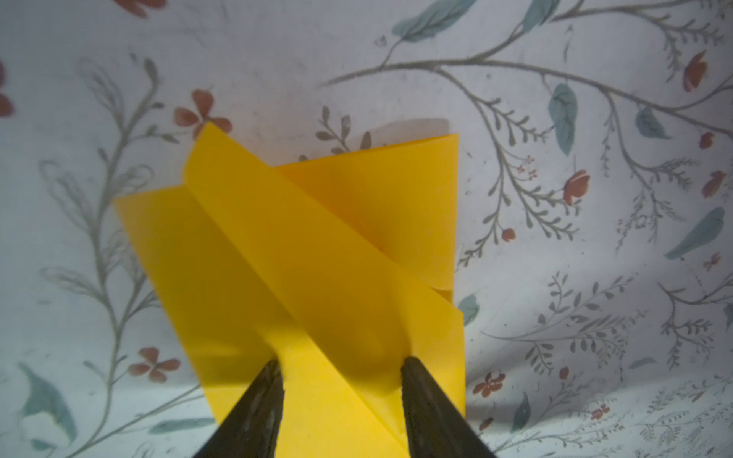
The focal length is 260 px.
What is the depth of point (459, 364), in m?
0.113
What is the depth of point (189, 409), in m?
0.094
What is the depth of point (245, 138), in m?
0.068
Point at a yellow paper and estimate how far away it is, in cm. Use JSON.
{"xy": [296, 261], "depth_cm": 7.9}
